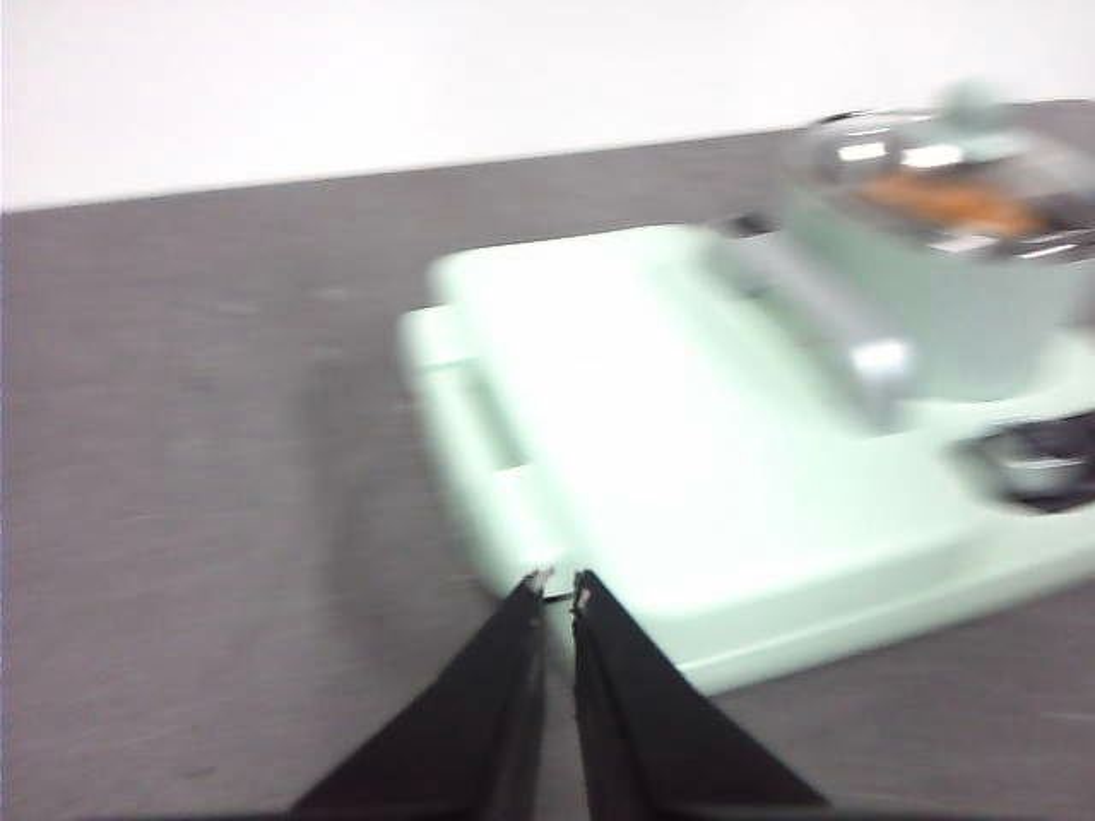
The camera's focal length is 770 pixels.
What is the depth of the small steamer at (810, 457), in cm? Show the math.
True span ≈ 20.6 cm
Edge pixels: (735, 216), (870, 647)
Span in the image = sqrt((870 - 735)^2 + (647 - 216)^2) = 452 px
Distance from the camera = focal length * true span / span in the image = 770 * 20.6 / 452 = 35.1 cm
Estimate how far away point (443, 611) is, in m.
0.353
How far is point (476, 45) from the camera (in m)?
0.676
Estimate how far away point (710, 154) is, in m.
0.759
